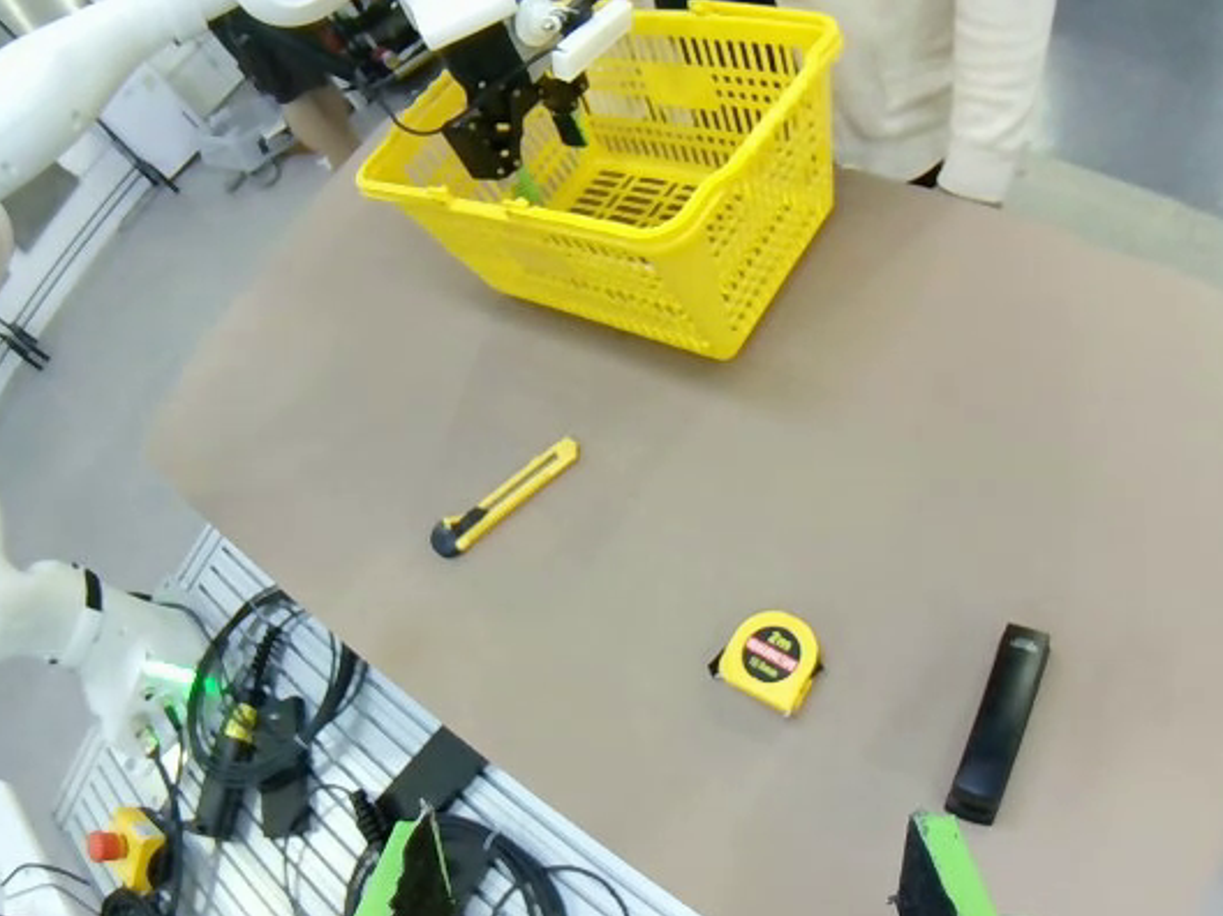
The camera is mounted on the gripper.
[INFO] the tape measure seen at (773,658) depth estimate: 53.4 centimetres.
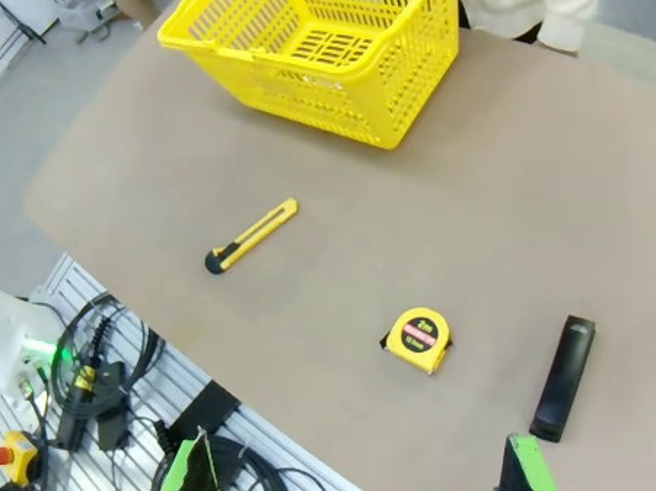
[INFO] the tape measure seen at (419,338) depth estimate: 53.4 centimetres.
